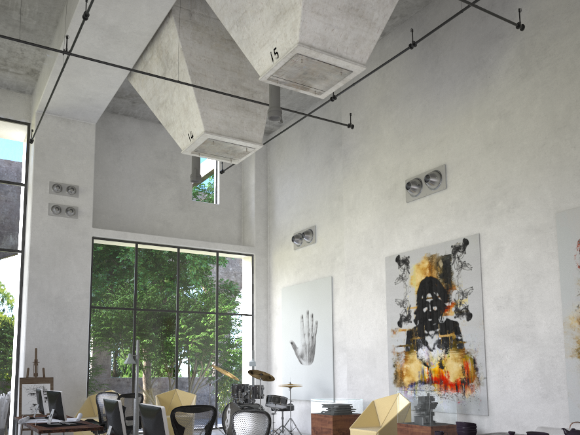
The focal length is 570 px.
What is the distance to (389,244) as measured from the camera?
38.2ft

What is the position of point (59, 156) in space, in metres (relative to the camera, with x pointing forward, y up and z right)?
(14.27, 1.46, -5.60)

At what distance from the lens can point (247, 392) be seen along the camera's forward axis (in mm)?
12919

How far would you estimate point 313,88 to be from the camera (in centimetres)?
928

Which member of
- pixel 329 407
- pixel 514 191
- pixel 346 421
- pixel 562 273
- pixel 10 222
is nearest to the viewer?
pixel 562 273

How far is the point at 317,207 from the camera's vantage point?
48.9 ft

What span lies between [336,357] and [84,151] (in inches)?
317

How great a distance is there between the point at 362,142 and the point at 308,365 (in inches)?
222

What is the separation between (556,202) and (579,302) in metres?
1.54

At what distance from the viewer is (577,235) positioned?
8255 millimetres

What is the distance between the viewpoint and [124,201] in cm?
1568

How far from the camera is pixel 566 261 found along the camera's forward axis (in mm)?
8326

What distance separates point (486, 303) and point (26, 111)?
11984 mm

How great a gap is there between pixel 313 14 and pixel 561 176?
4.26 metres

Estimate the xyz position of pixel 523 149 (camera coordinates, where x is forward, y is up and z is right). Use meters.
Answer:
(9.32, 1.05, 3.66)

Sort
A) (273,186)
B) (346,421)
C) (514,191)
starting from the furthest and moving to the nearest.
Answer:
(273,186), (346,421), (514,191)

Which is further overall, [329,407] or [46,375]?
[329,407]

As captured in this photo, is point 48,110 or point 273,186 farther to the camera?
point 273,186

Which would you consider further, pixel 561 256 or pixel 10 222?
pixel 10 222

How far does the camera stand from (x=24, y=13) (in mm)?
11867

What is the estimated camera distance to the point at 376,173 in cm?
1237

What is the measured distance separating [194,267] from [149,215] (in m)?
20.0

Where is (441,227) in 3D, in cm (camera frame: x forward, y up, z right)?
(1053, -20, 274)
